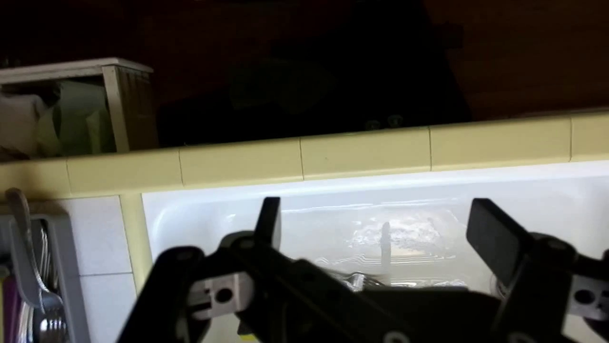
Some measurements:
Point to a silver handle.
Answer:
(19,209)
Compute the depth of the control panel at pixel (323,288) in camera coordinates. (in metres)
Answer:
The camera can't see the control panel from here.
